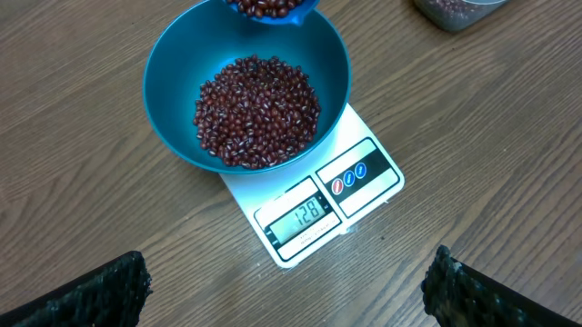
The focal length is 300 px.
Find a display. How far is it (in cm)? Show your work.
Location: (307, 213)
Edge pixels: (274, 235), (320, 204)
Size in pixels = √((320 − 274)² + (235 − 204)²) = 55 px
True size ≈ 5.4 cm
Distance = focal length × true size / size in pixels = 300 × 5.4 / 55 = 29.5 cm
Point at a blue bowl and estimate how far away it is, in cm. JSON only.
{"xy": [211, 36], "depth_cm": 28.5}
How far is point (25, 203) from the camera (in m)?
0.318
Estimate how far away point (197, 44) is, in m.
0.281
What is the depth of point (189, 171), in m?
0.322
